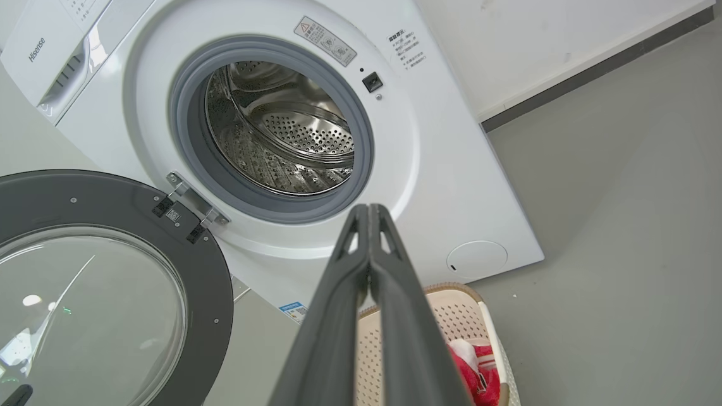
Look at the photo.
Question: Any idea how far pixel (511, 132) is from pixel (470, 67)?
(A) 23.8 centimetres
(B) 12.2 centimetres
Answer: A

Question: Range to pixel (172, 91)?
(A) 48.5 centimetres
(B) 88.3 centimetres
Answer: A

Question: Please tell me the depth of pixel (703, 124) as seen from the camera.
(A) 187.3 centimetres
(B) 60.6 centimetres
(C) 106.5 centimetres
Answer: B

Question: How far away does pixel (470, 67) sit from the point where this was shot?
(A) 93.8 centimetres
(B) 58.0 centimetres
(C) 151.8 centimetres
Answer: A

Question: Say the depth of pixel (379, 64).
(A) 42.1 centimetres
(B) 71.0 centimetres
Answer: A

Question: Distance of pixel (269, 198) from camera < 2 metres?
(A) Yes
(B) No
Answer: A

